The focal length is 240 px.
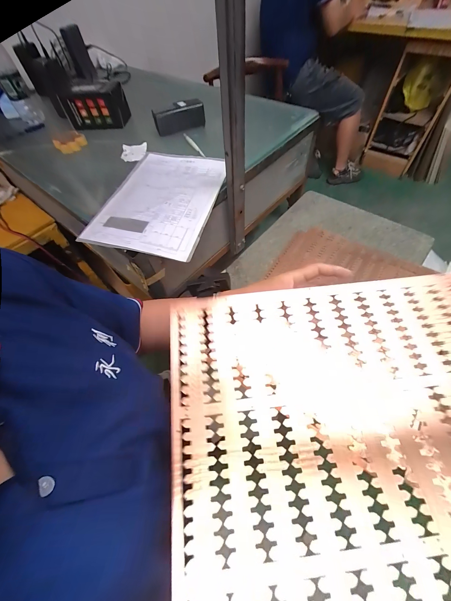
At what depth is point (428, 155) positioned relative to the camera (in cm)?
142.2

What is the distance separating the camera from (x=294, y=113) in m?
0.632

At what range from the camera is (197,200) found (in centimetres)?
47.2

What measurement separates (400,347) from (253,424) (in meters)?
0.189

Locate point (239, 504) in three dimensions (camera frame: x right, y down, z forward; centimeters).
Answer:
(1.2, 17.4, 20.5)

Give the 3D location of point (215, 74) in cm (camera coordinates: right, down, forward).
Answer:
(-4.5, -98.0, 104.5)

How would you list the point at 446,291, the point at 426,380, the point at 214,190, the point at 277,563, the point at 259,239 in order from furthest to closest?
the point at 259,239, the point at 214,190, the point at 446,291, the point at 426,380, the point at 277,563

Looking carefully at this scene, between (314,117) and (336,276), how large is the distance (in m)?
0.551

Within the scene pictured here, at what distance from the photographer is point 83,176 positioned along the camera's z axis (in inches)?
28.45

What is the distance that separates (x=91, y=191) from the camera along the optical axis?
28.57 inches

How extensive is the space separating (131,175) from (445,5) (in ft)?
6.397

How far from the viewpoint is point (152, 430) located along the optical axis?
0.827ft

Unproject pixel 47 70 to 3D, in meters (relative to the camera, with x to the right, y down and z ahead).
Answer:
(-0.452, -0.584, 0.613)

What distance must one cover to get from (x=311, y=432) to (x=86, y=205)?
791 mm

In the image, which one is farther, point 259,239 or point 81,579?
point 259,239

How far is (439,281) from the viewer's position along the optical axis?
12.47 inches

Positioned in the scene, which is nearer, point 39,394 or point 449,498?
point 39,394

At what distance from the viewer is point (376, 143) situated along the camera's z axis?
153.1 centimetres

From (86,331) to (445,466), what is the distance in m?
0.362

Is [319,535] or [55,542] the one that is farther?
[319,535]

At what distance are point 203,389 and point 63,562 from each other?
0.493ft

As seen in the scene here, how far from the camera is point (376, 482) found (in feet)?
0.697

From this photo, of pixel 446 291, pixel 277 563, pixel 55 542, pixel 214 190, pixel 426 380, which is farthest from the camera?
pixel 214 190
